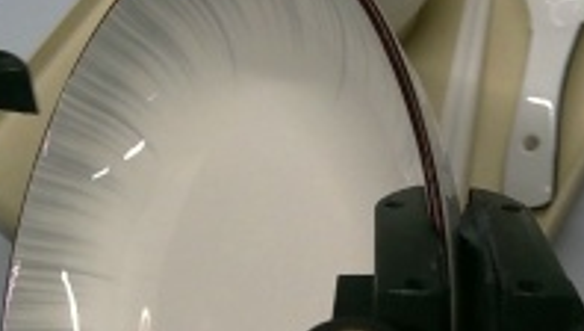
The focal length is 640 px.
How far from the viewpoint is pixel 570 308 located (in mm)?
71

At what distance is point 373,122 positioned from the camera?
0.538 feet

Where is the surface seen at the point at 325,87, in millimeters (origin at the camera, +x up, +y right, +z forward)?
(21, 10, 175)

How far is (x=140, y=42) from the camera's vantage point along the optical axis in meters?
0.208

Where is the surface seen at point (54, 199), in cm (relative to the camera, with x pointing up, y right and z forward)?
(-1.2, -7.7, 22.5)

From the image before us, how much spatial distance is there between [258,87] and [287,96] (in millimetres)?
11

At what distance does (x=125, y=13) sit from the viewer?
0.206m

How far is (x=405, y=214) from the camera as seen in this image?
99mm

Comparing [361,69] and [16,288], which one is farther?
[16,288]

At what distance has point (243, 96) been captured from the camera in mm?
197

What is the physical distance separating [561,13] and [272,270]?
0.531 ft

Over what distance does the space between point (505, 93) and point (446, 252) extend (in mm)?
189

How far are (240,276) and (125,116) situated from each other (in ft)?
0.216

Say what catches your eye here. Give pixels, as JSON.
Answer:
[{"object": "thin pale stick", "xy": [476, 28]}]

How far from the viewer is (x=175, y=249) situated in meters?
0.210

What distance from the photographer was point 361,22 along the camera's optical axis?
150mm
